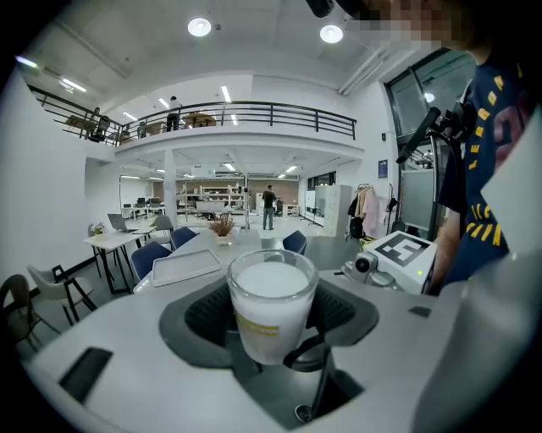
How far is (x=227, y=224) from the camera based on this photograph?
3.263 feet

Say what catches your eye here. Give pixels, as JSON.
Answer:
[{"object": "cup", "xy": [271, 309]}]

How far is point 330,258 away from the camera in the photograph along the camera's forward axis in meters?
2.508

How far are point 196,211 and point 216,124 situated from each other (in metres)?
2.446

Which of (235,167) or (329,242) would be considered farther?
(235,167)

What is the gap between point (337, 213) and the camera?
3821 millimetres

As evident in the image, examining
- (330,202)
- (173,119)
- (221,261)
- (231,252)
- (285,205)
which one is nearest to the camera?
(221,261)

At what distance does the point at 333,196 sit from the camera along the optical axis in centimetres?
404.8

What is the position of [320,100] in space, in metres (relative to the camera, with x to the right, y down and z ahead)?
(1.522, -3.460, 2.961)

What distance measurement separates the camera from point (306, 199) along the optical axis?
6.041m

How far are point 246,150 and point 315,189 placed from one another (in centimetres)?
349.3

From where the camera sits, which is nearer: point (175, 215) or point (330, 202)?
point (175, 215)

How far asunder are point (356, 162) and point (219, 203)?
413.9cm

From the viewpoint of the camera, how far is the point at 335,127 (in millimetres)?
3072

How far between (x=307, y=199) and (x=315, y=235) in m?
2.317

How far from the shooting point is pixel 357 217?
295.2cm

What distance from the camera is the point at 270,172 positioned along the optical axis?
217.06 inches

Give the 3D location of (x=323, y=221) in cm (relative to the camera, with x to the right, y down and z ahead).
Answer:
(235.6, 31.7, 545.8)
